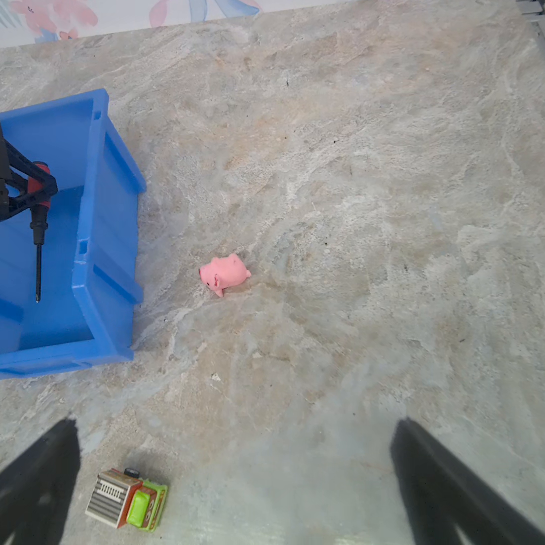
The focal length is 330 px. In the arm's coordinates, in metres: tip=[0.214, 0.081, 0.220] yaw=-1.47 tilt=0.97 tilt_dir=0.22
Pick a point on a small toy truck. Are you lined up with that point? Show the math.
Small toy truck: pixel (129, 506)
Where the gripper would land, going straight down: (275, 436)
Gap right in the picture ~ -0.111 m
Gap up in the picture ~ -0.043 m
Picture right, in the arm's axes = (cos(yaw), sin(yaw)) = (cos(-1.47), sin(-1.47)) = (0.101, -0.995)
Picture up, in the arm's axes = (-sin(yaw), cos(yaw)) = (0.995, 0.101)
Move = gap right * picture right + gap up * picture up = -0.111 * (0.101, -0.995) + (-0.043) * (0.995, 0.101) = (-0.054, 0.106) m
New position = tip + move = (0.214, 0.081) + (-0.054, 0.106) = (0.160, 0.187) m
Length of the move = sqrt((-0.054)**2 + 0.106**2) = 0.119 m
Lined up (within 0.02 m)? 0.119 >= 0.02, so no
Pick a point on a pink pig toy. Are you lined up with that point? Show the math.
Pink pig toy: pixel (225, 272)
Where the gripper would land, going straight down: (275, 436)
Gap right in the picture ~ -0.040 m
Gap up in the picture ~ 0.131 m
Picture right, in the arm's axes = (cos(yaw), sin(yaw)) = (cos(-1.47), sin(-1.47)) = (0.101, -0.995)
Picture up, in the arm's axes = (-sin(yaw), cos(yaw)) = (0.995, 0.101)
Move = gap right * picture right + gap up * picture up = -0.040 * (0.101, -0.995) + 0.131 * (0.995, 0.101) = (0.126, 0.053) m
New position = tip + move = (0.214, 0.081) + (0.126, 0.053) = (0.340, 0.134) m
Length of the move = sqrt(0.126**2 + 0.053**2) = 0.137 m
Lined up (within 0.02 m)? 0.137 >= 0.02, so no
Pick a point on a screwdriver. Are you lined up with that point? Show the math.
Screwdriver: pixel (37, 240)
Where the gripper would land, going straight down: (275, 436)
Gap right in the picture ~ -0.203 m
Gap up in the picture ~ 0.149 m
Picture right, in the arm's axes = (cos(yaw), sin(yaw)) = (cos(-1.47), sin(-1.47)) = (0.101, -0.995)
Picture up, in the arm's axes = (-sin(yaw), cos(yaw)) = (0.995, 0.101)
Move = gap right * picture right + gap up * picture up = -0.203 * (0.101, -0.995) + 0.149 * (0.995, 0.101) = (0.128, 0.217) m
New position = tip + move = (0.214, 0.081) + (0.128, 0.217) = (0.342, 0.298) m
Length of the move = sqrt(0.128**2 + 0.217**2) = 0.252 m
Lined up (within 0.02 m)? 0.252 >= 0.02, so no
